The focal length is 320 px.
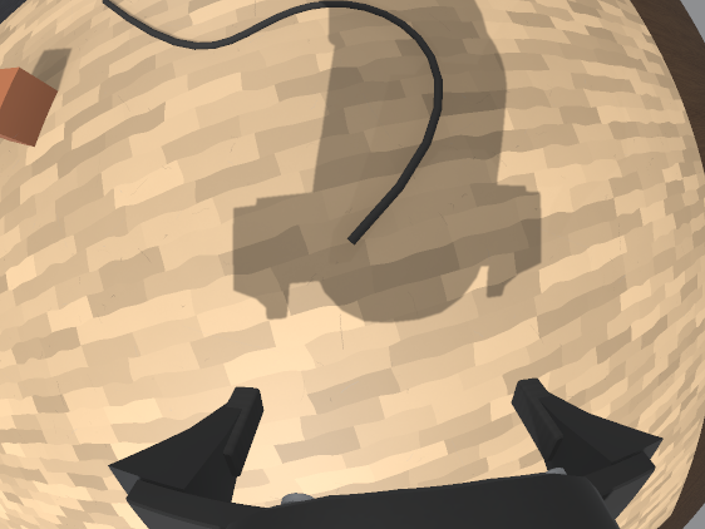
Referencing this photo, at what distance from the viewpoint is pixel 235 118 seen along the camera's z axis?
11.1 cm

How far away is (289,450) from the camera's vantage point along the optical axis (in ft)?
0.377

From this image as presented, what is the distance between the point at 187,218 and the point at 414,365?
0.105m

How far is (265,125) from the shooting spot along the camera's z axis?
4.42 inches

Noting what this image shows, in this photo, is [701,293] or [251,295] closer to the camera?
[251,295]

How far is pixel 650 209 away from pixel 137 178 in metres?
0.267

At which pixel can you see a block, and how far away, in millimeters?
[26,112], 86 millimeters

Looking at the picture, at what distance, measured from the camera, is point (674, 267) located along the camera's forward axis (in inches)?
5.24

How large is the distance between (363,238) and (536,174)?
0.084 metres

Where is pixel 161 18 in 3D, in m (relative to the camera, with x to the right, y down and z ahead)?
(-0.094, -0.125, 0.106)

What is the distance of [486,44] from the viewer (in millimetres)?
119

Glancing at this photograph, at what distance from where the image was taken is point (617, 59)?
128mm

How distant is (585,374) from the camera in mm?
127

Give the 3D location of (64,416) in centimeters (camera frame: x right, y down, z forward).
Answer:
(-15.1, 8.0, 10.5)

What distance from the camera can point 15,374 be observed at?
0.332ft

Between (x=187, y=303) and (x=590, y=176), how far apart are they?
0.192 metres

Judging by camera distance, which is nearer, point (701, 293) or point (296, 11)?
point (296, 11)

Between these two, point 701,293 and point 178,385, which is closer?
point 178,385
